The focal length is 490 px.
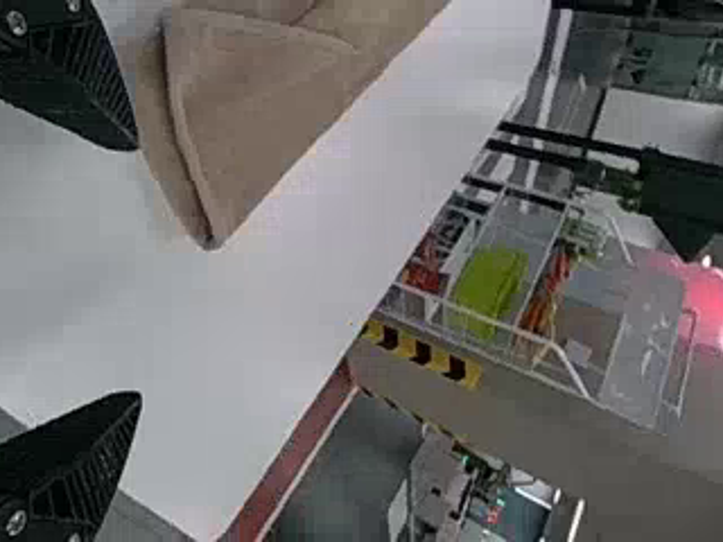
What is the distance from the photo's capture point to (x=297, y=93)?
39.7cm

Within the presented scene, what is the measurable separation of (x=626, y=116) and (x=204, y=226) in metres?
11.391

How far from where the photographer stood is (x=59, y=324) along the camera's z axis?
0.945 feet

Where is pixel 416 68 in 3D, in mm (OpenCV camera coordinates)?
(67, -249, 607)

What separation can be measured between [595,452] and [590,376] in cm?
34.9

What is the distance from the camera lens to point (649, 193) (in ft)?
7.308

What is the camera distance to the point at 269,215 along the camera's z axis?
1.454 ft

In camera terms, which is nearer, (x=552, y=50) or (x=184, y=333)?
(x=184, y=333)

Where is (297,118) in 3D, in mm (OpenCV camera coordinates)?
(-54, -127, 406)

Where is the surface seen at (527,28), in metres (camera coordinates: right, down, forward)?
(0.327, -0.482, 0.985)

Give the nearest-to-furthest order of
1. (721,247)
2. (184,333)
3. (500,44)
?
1. (184,333)
2. (500,44)
3. (721,247)

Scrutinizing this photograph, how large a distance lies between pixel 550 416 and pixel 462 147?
5.978 feet

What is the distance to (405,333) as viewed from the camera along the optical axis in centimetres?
258.0

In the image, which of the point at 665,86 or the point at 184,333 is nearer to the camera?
the point at 184,333

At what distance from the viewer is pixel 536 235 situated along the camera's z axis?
274.5 cm

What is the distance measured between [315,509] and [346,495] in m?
0.684

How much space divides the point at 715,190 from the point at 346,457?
9.457 feet

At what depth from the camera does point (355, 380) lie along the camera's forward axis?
3.197m

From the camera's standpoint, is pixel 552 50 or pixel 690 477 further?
pixel 552 50

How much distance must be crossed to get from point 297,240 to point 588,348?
2336 millimetres

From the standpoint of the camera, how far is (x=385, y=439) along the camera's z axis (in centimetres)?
461.4

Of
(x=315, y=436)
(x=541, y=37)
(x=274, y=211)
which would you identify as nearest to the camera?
(x=274, y=211)

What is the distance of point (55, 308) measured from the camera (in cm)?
28.1
